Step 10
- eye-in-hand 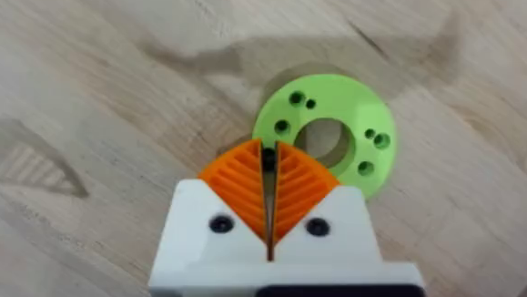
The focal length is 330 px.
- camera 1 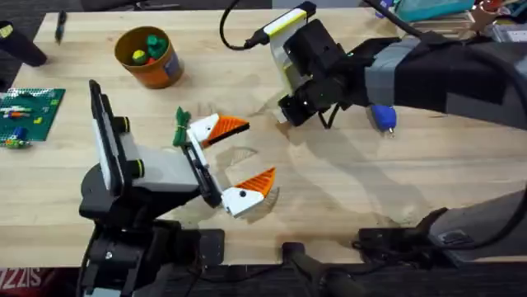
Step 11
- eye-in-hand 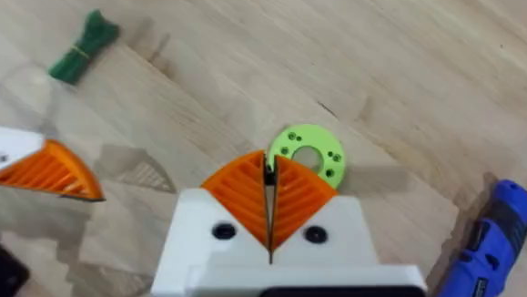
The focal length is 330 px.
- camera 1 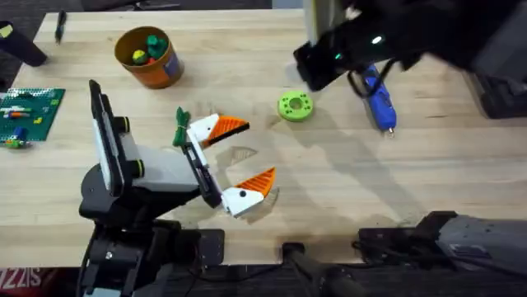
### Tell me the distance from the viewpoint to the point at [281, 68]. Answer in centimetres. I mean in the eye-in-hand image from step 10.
It's 21.7 cm away.

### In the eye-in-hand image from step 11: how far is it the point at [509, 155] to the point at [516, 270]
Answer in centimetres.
13.5 cm or so.

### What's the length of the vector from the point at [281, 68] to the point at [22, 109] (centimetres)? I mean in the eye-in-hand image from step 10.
Around 17.4 cm, point to point.

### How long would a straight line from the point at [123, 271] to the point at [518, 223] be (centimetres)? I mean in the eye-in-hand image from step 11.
That's roughly 44.9 cm.

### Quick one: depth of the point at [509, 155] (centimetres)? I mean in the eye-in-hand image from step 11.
About 40.4 cm.

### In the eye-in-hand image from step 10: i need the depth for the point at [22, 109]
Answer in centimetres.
22.0 cm or so.

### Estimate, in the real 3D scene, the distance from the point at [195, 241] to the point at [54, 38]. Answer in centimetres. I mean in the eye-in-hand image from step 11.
Around 42.0 cm, point to point.

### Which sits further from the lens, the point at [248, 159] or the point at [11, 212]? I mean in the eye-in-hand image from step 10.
It would be the point at [11, 212].

